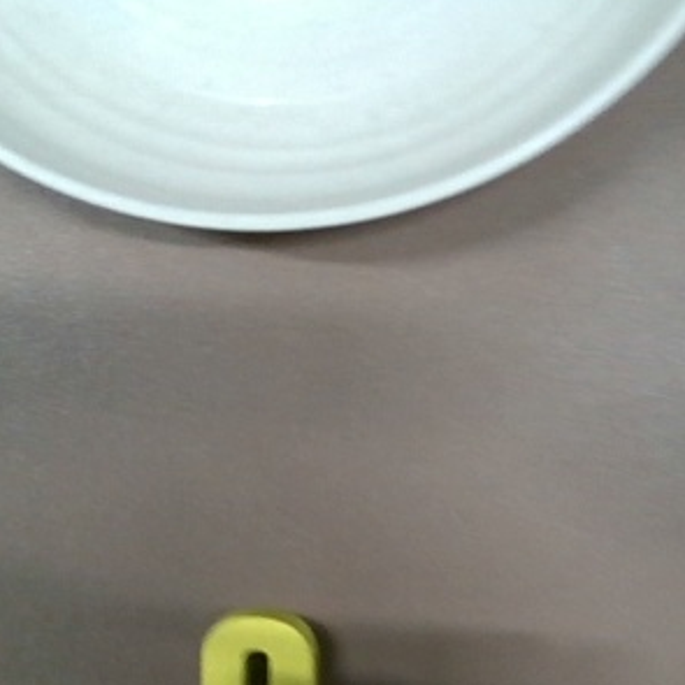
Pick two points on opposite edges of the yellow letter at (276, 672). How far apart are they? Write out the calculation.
True size ≈ 2.5 cm
Opposite edges: (200, 672), (319, 672)
Apparent size = 319 - 200 = 119 px
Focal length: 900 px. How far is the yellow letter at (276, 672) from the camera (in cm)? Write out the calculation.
Distance from the camera = focal length · true size / apparent size = 900 · 2.5 / 119 = 18.9 cm
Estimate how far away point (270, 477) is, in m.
0.195
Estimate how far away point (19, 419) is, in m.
0.197
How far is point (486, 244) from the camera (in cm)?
19.1
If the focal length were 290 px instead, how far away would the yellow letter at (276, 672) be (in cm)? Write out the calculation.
Distance from the camera = focal length · true size / apparent size = 290 · 2.5 / 119 = 6.1 cm
